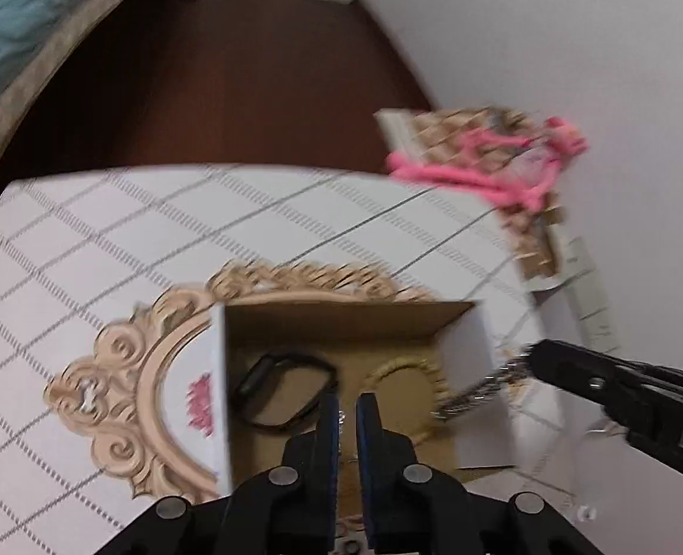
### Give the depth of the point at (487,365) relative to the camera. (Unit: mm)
229 mm.

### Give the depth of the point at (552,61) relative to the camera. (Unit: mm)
674 mm.

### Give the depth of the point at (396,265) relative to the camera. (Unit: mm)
325 mm.

